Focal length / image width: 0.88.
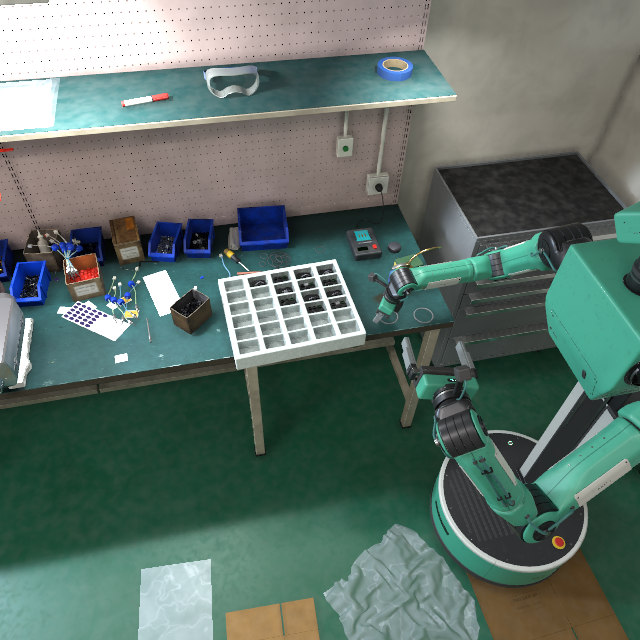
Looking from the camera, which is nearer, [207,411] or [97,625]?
[97,625]

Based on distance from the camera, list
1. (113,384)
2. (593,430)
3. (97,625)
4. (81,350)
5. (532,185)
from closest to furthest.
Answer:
(593,430) → (81,350) → (97,625) → (532,185) → (113,384)

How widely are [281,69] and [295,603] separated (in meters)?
1.933

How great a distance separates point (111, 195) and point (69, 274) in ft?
1.089

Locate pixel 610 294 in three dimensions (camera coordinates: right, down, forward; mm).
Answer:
(656, -58, 1282)

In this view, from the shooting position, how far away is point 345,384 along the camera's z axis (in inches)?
112.34

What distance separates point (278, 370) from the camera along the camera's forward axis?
289.5 centimetres

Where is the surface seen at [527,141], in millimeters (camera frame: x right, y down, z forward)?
(893, -768, 2443)

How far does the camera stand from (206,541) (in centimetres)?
233.7

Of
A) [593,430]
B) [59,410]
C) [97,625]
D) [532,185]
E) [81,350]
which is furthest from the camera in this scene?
[59,410]

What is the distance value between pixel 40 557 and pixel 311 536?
1090 mm

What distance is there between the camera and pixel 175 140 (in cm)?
199.1

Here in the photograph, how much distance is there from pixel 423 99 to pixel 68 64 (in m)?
1.084

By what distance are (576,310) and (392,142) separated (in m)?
1.118

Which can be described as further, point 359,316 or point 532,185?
point 532,185

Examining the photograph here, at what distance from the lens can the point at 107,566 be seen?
7.422ft

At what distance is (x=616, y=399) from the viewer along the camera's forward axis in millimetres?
1637

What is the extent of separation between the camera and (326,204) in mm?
2359

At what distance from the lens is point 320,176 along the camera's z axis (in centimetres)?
224.5

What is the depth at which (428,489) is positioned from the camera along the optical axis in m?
2.511

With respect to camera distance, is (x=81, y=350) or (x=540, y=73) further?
(x=540, y=73)

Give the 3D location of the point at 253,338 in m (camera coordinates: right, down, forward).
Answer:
(-0.219, 0.061, 1.869)

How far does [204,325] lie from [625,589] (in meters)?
1.959
